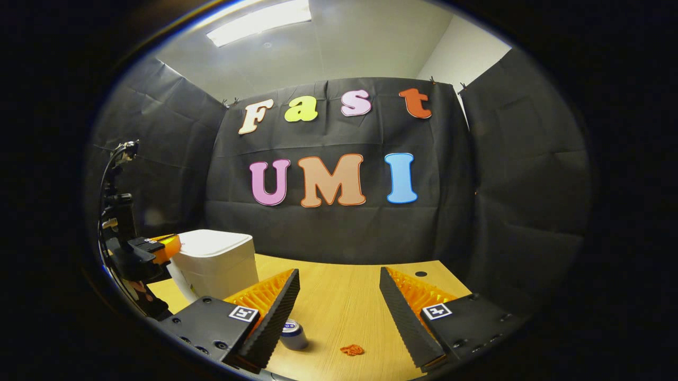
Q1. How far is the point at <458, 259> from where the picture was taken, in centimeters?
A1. ~77.7 cm.

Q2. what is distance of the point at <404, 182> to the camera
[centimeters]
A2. ~84.2 cm.

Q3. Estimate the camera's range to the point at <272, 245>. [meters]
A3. ~0.948 m.

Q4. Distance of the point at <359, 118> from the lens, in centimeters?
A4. ~90.8 cm.

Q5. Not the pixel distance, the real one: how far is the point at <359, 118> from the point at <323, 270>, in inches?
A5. ~38.1 in.

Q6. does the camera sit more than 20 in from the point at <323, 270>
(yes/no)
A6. Yes.

